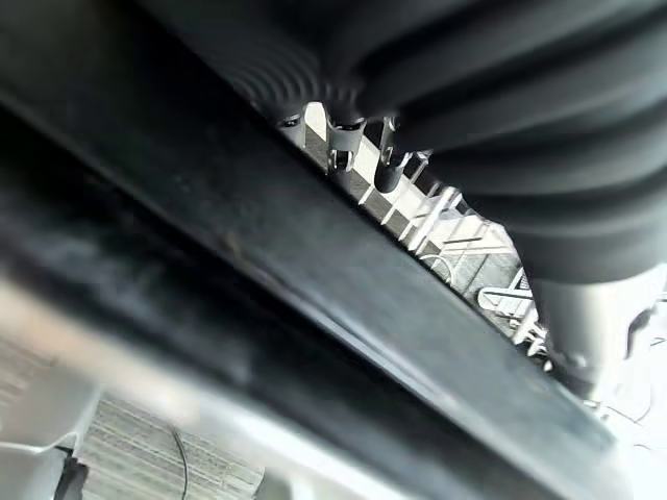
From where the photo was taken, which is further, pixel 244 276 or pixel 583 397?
pixel 583 397

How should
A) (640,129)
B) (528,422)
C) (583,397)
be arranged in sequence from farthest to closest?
1. (583,397)
2. (528,422)
3. (640,129)

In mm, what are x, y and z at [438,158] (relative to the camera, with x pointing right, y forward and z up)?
(22, 70, 24)

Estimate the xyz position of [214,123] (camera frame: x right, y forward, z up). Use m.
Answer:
(-0.023, 0.062, 0.027)

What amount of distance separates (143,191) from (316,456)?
5.8 cm

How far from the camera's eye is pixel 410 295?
0.232 feet

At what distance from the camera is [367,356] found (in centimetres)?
6.3

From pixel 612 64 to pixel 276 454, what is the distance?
0.087 meters

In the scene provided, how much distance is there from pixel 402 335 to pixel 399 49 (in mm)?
52

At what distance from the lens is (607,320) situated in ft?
0.318

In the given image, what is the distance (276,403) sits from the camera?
0.199ft

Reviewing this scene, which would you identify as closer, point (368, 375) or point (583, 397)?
point (368, 375)

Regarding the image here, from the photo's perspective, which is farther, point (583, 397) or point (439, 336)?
point (583, 397)

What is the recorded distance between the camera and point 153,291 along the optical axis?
2.14 inches

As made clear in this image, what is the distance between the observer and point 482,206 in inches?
3.11

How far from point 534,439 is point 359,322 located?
0.057 meters

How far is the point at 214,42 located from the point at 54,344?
61 mm

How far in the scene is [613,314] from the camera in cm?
9.5

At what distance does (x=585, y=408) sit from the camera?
95 millimetres

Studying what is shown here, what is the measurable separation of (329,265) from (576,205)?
50mm

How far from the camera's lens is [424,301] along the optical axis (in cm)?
7.2

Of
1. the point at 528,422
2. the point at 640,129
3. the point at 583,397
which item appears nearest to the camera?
the point at 640,129

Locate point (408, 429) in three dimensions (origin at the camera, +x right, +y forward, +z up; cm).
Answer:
(1.4, 6.6, -3.3)
